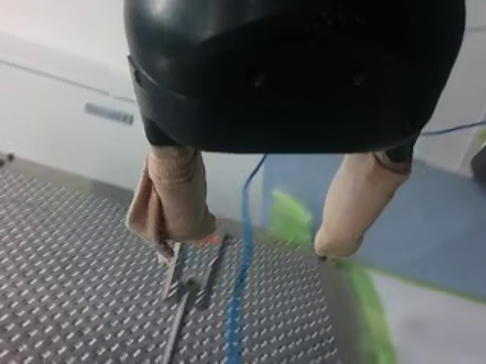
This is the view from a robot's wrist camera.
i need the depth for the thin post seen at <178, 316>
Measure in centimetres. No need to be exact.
33cm
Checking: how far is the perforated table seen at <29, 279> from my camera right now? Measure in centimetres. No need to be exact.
46cm
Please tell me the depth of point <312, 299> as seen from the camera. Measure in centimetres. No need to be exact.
59cm
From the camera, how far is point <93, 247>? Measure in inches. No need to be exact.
22in
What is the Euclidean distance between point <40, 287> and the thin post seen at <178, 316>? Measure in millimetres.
197mm
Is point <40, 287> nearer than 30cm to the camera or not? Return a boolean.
False
